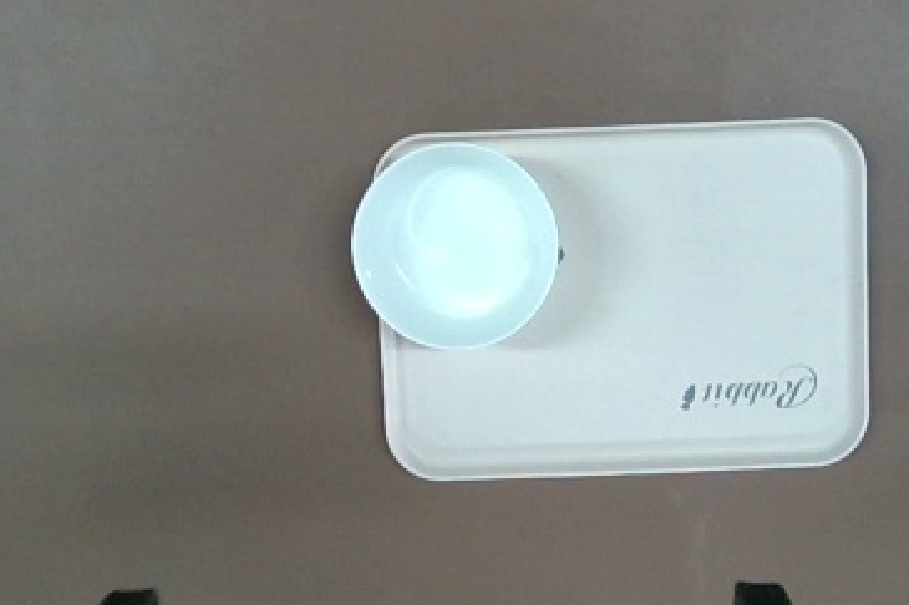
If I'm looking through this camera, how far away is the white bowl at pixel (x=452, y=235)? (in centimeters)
58.9 centimeters
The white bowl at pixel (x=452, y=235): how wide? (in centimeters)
11.9 centimeters
